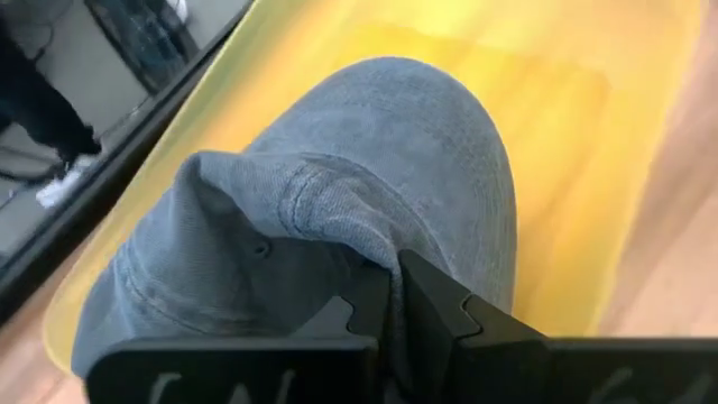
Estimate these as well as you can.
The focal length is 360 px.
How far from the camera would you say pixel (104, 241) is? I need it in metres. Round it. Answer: 0.24
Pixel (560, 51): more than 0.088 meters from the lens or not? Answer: Yes.
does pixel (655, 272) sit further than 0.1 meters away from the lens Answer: Yes.
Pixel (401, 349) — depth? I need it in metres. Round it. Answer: 0.09
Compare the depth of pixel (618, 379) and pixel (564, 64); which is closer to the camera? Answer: pixel (618, 379)
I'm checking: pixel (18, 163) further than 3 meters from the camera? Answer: No.
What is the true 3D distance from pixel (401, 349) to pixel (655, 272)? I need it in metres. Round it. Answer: 0.15
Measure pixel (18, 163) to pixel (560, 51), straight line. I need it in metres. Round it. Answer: 2.06
